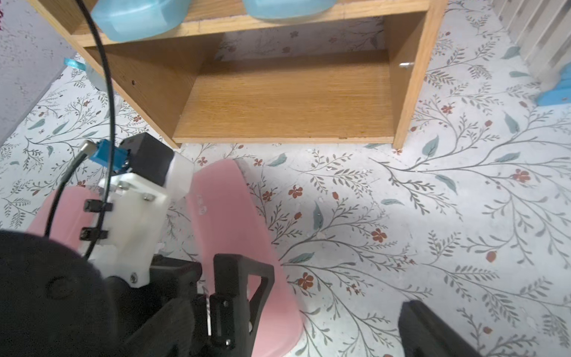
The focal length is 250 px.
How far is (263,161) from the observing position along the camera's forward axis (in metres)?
0.347

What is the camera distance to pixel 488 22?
368 mm

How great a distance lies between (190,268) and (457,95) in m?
0.367

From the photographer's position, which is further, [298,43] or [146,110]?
[298,43]

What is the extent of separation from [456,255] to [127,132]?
0.498 metres

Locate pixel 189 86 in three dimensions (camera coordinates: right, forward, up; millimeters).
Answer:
(-153, 405, 137)

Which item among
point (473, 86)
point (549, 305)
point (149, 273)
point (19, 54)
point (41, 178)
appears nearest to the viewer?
point (149, 273)

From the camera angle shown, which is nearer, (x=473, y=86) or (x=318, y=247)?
(x=318, y=247)

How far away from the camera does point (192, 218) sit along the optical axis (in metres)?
0.325

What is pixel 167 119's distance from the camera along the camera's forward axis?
0.360m

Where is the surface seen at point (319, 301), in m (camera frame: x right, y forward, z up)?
(0.035, 0.251, -0.115)

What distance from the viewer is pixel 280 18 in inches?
7.11

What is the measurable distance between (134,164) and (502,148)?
371 millimetres

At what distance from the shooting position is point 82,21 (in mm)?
245

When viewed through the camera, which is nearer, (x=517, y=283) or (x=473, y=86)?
(x=517, y=283)

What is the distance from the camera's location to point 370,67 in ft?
1.159

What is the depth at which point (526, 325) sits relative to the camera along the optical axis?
207 millimetres

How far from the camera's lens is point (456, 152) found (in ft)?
0.957

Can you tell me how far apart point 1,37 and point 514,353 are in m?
0.959

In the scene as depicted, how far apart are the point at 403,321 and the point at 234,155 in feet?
0.991

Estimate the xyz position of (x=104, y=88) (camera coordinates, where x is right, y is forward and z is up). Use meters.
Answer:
(-0.309, 0.440, 0.144)

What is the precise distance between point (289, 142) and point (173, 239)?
0.610ft

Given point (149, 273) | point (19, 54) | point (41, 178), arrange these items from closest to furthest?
1. point (149, 273)
2. point (41, 178)
3. point (19, 54)
